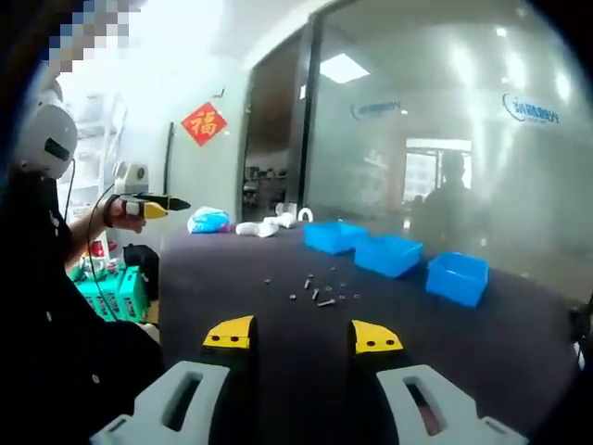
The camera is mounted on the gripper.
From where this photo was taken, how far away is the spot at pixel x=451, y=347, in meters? 0.152 meters.
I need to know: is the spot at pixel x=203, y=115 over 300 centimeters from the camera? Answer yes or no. no
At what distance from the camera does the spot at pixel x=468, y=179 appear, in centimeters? It's about 43.4 centimeters away.
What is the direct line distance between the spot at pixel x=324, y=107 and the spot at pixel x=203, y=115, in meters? About 1.224 meters apart.
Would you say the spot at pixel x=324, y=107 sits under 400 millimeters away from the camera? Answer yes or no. no
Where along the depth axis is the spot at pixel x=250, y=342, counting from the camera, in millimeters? It's 77 millimeters away.
